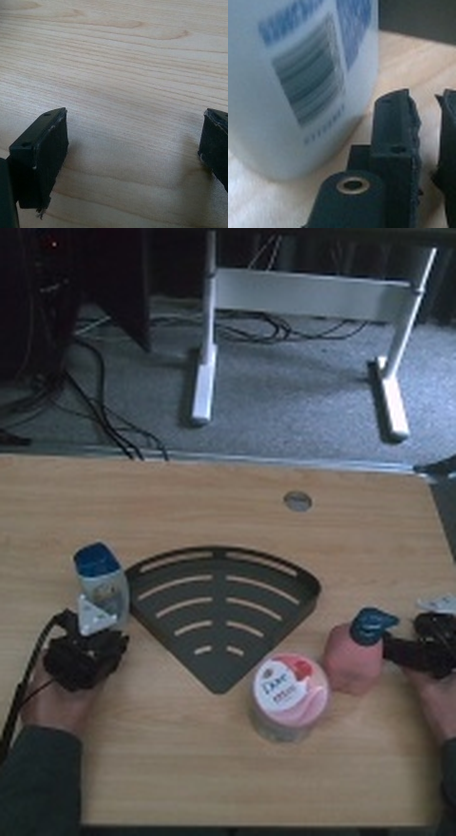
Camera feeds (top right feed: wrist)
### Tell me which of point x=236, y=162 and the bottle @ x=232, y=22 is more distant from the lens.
point x=236, y=162

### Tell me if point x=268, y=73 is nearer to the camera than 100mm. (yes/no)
yes

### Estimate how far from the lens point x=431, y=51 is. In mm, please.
128mm

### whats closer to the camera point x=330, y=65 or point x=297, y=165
point x=330, y=65

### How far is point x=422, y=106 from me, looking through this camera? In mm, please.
119mm

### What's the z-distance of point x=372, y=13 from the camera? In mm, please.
95mm

